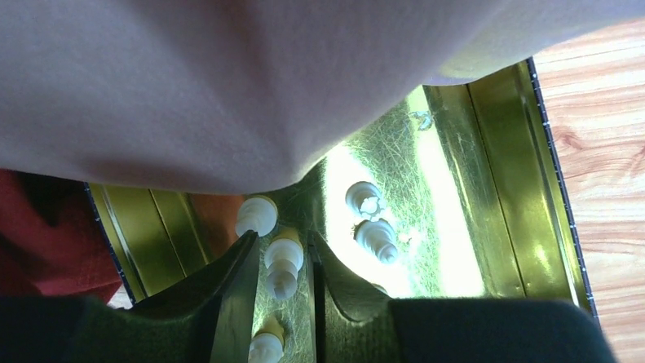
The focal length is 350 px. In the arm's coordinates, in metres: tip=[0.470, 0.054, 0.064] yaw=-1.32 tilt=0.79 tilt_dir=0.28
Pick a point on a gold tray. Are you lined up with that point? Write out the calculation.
Gold tray: at (453, 157)
Going straight down, the gripper lands at: (287, 226)
Error right in the picture ≈ 0.085 m
Error up in the picture ≈ 0.036 m
Picture right, in the arm's axes = (cos(yaw), sin(yaw)) = (cos(-1.32), sin(-1.32)) = (0.248, -0.969)
Picture up, in the arm's axes = (-sin(yaw), cos(yaw)) = (0.969, 0.248)
Move = error right * picture right + error up * picture up = 0.085 * (0.248, -0.969) + 0.036 * (0.969, 0.248) = (0.056, -0.073) m
Target = tip + move = (0.470, 0.054) + (0.056, -0.073) = (0.526, -0.019) m
Distance to move = sqrt(0.056^2 + (-0.073)^2) = 0.092 m
Lined up (within 0.02 m)? 0.092 >= 0.02, so no
